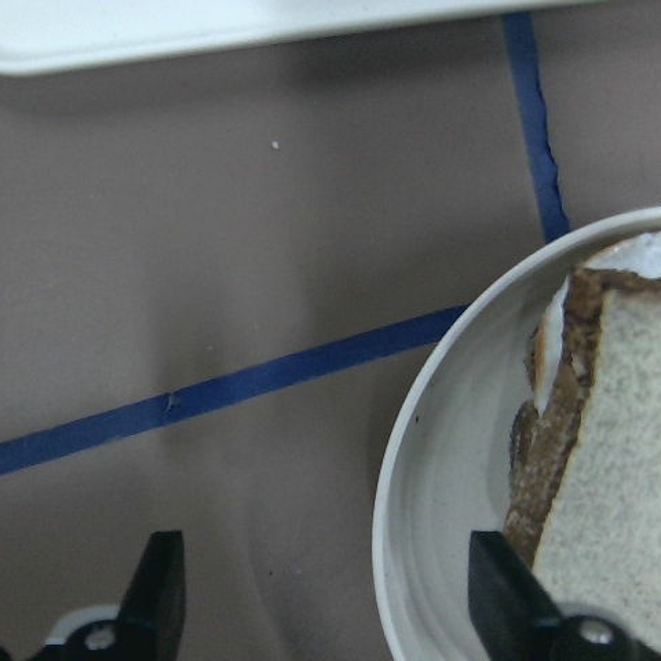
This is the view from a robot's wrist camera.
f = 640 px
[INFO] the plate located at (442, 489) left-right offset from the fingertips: Right by 4.4 centimeters
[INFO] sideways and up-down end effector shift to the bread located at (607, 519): Right by 8.3 centimeters, then up by 0.2 centimeters
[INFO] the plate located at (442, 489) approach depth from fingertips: 5.4 centimeters
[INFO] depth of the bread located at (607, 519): 18.2 centimeters
